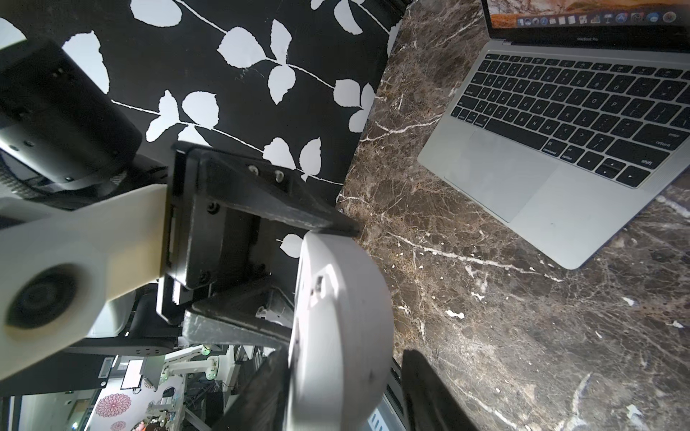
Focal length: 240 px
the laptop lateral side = right
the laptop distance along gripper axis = 247 mm
